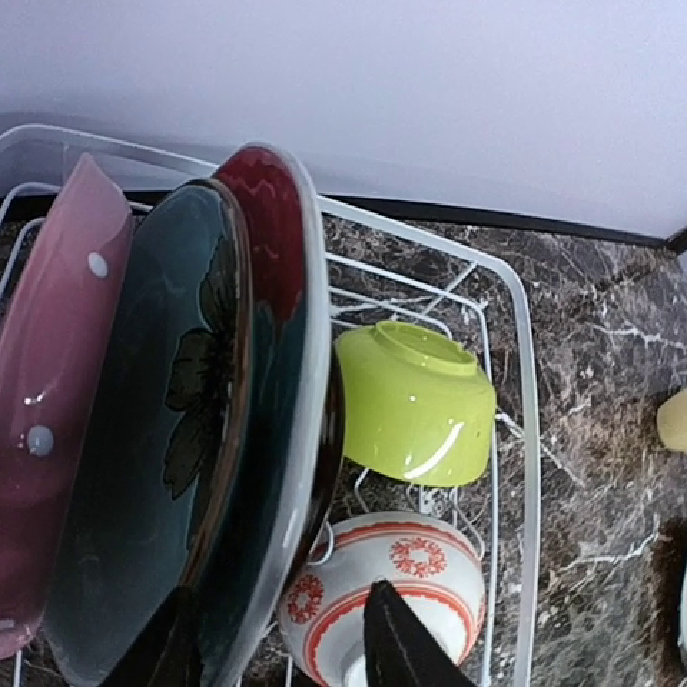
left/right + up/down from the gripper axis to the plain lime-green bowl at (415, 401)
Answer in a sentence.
The in-plane displacement from the gripper axis to the plain lime-green bowl at (415, 401) amounts to 6.3 centimetres to the right and 2.5 centimetres down.

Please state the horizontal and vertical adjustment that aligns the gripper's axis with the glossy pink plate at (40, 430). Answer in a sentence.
To center the glossy pink plate at (40, 430) on the tool axis, the gripper moves 5.1 centimetres to the left and 3.2 centimetres up.

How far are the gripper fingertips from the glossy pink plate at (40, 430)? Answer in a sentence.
The glossy pink plate at (40, 430) sits 6.3 centimetres from the gripper's fingertips.

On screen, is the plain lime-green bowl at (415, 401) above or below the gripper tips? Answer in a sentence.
In the image, the plain lime-green bowl at (415, 401) is above the gripper tips.

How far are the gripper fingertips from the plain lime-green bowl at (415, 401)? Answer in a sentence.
The plain lime-green bowl at (415, 401) sits 14.3 centimetres from the gripper's fingertips.

